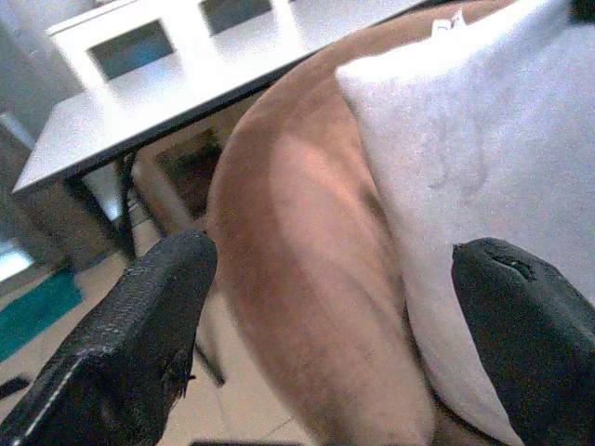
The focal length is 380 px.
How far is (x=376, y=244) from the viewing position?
0.458 metres

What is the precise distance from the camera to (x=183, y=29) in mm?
1053

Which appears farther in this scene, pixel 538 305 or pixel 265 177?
pixel 265 177

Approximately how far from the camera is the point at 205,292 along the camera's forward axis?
9.6 cm

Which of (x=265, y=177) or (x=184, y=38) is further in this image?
(x=184, y=38)

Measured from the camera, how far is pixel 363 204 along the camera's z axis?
19.19 inches

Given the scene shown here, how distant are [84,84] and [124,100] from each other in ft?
1.138

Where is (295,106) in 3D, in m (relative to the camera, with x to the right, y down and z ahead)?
(-0.011, -0.161, 0.516)

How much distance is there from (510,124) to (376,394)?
24.7 cm

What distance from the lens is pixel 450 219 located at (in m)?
0.276

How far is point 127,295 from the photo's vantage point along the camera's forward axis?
0.215 feet

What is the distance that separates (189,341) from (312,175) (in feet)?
1.264

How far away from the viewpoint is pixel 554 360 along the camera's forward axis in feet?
0.210

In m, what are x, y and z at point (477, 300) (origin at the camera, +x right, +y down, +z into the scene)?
(0.041, 0.018, 0.090)

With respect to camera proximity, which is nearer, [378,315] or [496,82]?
[496,82]

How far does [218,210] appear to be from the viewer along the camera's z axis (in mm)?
443

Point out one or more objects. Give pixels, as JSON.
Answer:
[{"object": "pillow", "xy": [483, 158]}]

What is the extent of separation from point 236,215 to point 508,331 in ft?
1.187
